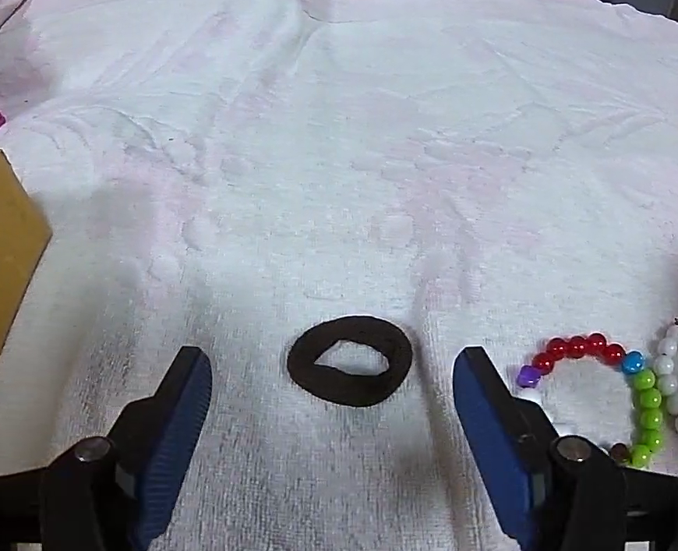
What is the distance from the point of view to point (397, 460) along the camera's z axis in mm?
165

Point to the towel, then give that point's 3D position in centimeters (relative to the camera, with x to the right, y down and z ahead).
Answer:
(407, 134), at (4.3, -8.7, 28.5)

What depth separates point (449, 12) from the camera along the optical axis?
1.492 feet

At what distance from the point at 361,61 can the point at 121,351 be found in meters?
0.298

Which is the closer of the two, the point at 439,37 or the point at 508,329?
the point at 508,329

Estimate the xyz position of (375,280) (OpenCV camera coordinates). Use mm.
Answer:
(16, 2, 217)

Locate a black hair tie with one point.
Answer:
(350, 360)

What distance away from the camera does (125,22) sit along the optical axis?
1.391 feet

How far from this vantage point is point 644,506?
0.067 meters

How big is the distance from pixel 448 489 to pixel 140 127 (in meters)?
0.305

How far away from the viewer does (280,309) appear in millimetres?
212

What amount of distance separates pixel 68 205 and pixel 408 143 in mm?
214

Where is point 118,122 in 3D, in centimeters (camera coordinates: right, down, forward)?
(-16.7, -11.2, 32.0)

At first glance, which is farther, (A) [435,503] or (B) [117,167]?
(B) [117,167]

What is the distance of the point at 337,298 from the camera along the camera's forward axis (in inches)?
8.40

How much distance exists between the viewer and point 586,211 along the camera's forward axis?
9.16 inches

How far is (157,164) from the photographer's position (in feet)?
0.902

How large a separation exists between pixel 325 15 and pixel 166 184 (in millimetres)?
305

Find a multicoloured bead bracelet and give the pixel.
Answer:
[601,391]

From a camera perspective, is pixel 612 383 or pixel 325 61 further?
pixel 325 61
